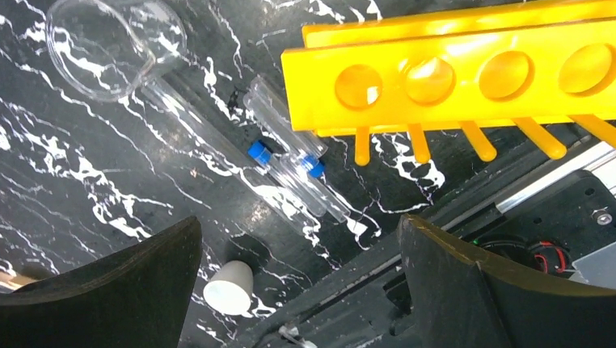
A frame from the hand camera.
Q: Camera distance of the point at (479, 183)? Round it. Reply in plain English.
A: The point at (479, 183) appears at a camera distance of 28 centimeters.
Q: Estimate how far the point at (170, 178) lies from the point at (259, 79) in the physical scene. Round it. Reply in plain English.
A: As the crow flies, the point at (259, 79) to the point at (170, 178) is 13 centimeters.
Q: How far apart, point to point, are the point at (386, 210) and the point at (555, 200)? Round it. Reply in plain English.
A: The actual distance between the point at (386, 210) and the point at (555, 200) is close to 13 centimeters.
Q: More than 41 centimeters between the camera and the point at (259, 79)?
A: No
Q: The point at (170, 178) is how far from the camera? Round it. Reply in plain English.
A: Along the camera's viewing axis, the point at (170, 178) is 32 centimeters out.
